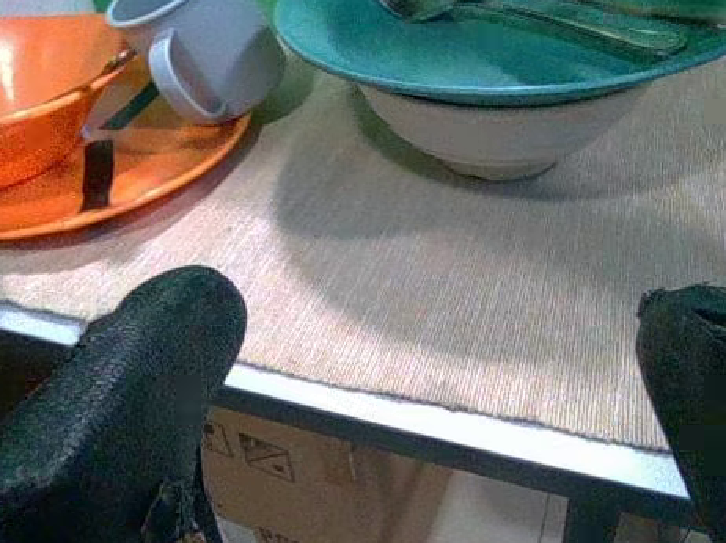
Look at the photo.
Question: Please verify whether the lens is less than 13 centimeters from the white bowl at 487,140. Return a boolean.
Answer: False

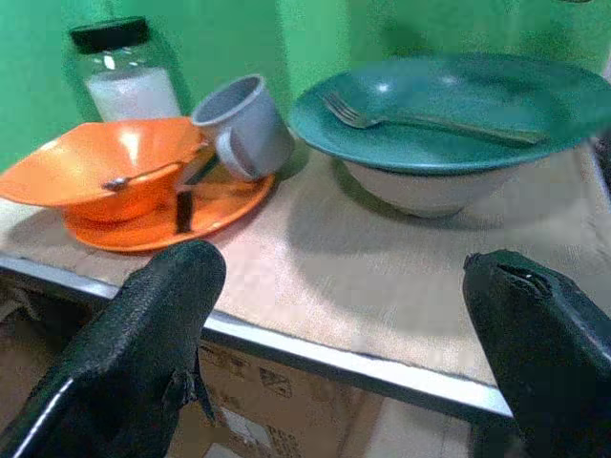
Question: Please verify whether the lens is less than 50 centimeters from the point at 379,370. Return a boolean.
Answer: True

